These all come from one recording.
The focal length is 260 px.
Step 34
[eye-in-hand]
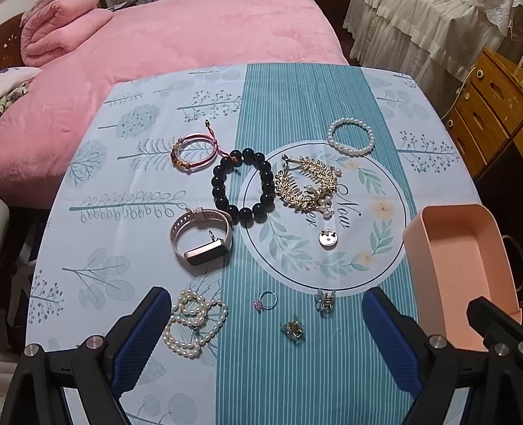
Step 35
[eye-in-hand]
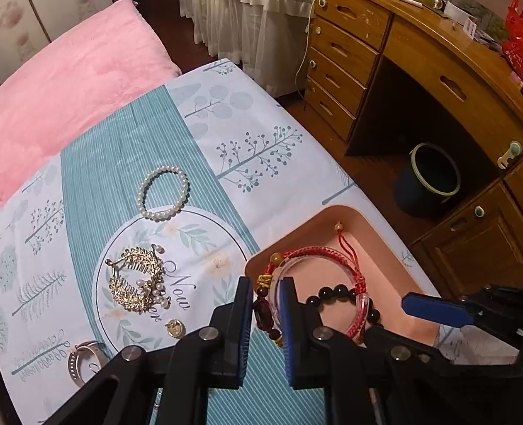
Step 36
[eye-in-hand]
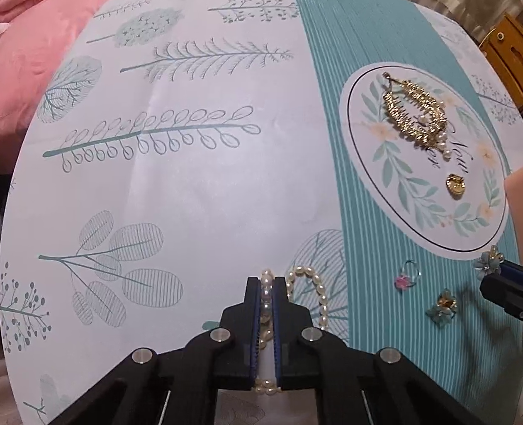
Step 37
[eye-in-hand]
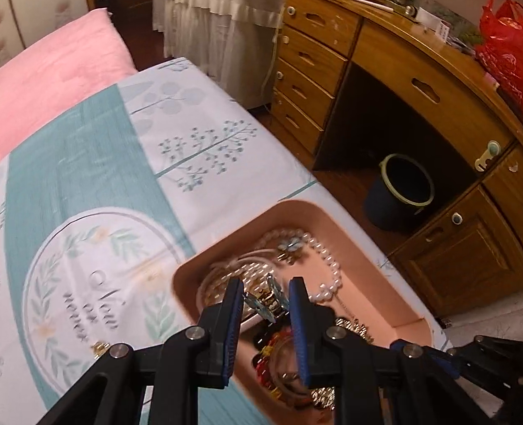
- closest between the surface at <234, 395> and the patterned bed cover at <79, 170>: surface at <234, 395>
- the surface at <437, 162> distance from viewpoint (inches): 33.9
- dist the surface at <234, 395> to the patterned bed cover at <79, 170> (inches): 11.8
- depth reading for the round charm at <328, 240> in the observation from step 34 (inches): 10.4
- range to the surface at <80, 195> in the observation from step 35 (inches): 12.4
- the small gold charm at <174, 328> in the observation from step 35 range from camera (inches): 9.4
